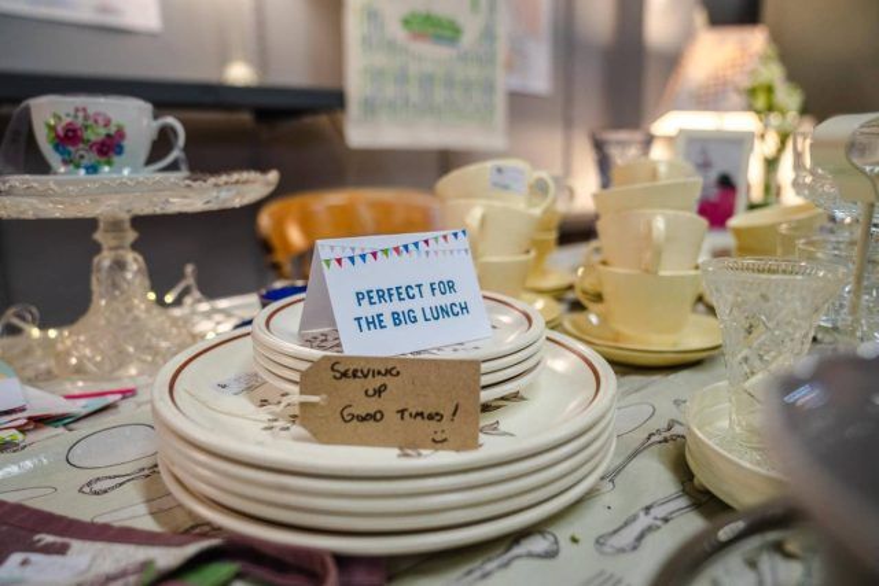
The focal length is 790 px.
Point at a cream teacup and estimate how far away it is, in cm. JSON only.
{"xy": [100, 133], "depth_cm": 68.0}
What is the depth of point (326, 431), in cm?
41.3
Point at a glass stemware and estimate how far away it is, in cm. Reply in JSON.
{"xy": [765, 324], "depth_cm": 46.5}
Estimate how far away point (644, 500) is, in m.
0.435
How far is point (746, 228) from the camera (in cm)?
75.2
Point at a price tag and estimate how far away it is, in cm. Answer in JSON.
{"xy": [393, 402], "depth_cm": 41.8}
